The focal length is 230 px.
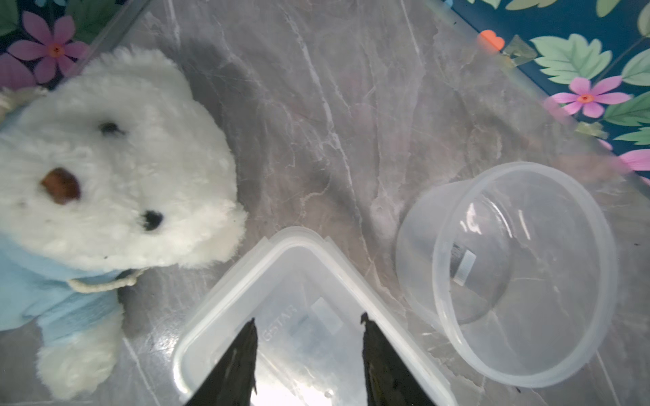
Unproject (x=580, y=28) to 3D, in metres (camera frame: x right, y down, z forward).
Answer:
(0.275, -0.171, 0.235)

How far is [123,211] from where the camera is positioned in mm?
123

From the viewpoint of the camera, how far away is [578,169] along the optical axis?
11.07 inches

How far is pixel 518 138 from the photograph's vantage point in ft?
0.883

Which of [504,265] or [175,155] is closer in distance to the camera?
[175,155]

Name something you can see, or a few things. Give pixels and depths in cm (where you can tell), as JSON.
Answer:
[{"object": "round tub", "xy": [510, 274], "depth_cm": 25.7}, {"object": "small rectangular tub", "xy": [281, 281]}, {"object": "white teddy bear", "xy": [105, 158], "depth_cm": 11.5}]

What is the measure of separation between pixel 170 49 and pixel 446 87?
0.946 ft

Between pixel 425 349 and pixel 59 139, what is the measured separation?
0.318 meters

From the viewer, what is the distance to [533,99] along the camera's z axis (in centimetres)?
27.7

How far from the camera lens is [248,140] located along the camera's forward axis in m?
0.218

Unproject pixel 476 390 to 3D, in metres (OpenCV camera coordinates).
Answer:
(0.177, 0.190, 0.246)

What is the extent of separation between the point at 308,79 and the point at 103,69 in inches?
6.28

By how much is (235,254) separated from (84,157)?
0.415 ft

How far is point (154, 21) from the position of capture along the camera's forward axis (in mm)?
214

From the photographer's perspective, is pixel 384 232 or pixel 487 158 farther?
pixel 487 158

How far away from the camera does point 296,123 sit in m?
0.226

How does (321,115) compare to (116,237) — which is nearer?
(116,237)

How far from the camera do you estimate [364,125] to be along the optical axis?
237mm
